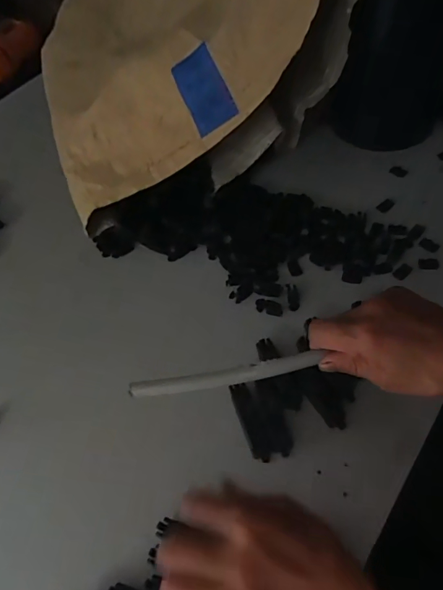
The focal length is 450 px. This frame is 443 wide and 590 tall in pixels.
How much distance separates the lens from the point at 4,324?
518 mm

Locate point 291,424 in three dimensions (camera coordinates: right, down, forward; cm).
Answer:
(6.3, 11.6, 39.2)

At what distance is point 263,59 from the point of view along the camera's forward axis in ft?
1.555

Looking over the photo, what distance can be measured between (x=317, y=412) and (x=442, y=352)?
0.144 m

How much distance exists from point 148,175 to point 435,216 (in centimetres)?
33.6

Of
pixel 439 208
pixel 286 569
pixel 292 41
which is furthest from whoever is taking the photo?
pixel 439 208

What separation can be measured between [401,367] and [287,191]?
0.321 m

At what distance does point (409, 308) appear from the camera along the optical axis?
0.980 feet

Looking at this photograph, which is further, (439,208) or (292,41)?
(439,208)

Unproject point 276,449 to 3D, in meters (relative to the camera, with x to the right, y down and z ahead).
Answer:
(0.048, 0.135, 0.382)

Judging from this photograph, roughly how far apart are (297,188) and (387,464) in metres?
0.340

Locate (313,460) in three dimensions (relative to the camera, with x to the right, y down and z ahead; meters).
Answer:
(0.080, 0.142, 0.374)

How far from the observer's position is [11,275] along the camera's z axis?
0.561 m

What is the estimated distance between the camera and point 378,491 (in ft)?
1.142

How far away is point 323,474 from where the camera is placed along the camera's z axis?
1.202 feet

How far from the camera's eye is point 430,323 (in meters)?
0.290

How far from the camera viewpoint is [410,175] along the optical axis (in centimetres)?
55.1

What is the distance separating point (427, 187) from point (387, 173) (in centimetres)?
5.4

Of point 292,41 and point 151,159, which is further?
point 151,159

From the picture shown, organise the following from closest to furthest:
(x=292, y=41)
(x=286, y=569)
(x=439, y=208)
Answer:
(x=286, y=569) < (x=292, y=41) < (x=439, y=208)

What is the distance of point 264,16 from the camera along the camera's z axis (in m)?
0.460

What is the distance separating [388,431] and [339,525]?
8.8 cm
